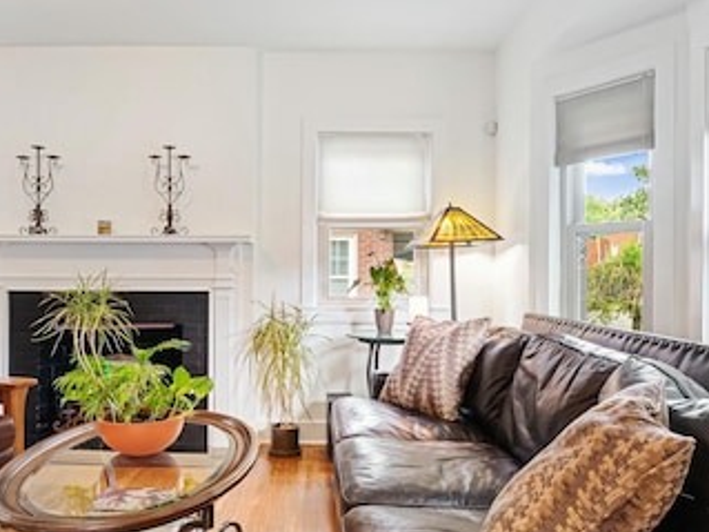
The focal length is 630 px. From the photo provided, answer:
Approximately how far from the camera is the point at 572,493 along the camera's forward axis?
43.6 inches

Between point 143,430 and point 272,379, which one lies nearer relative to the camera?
point 143,430

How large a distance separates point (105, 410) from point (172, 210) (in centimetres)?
232

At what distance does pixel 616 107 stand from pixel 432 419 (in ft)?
6.12

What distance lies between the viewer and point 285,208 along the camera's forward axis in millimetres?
4266

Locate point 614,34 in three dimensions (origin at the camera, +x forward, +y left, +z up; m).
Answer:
(3.35, -1.28, 1.15)

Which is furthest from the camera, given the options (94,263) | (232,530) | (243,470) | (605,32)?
(94,263)

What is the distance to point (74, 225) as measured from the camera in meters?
4.07

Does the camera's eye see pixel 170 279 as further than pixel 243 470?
Yes

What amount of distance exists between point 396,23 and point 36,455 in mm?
3085

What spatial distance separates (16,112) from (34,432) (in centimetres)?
212

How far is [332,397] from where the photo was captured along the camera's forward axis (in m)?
3.58

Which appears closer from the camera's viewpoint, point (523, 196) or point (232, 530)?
point (232, 530)

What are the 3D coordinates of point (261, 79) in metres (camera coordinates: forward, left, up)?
(4.23, 0.64, 1.24)

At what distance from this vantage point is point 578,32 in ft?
10.8

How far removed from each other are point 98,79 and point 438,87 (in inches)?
89.3

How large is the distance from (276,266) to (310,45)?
4.78 ft

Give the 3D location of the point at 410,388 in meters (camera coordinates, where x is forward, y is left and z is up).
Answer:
(2.98, -0.25, -0.58)

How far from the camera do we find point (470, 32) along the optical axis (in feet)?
13.3

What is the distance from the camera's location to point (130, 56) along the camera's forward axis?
411 cm

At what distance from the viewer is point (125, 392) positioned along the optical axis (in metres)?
1.96

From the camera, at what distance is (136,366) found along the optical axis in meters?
2.02

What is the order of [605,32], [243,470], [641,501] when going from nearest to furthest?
[641,501] → [243,470] → [605,32]
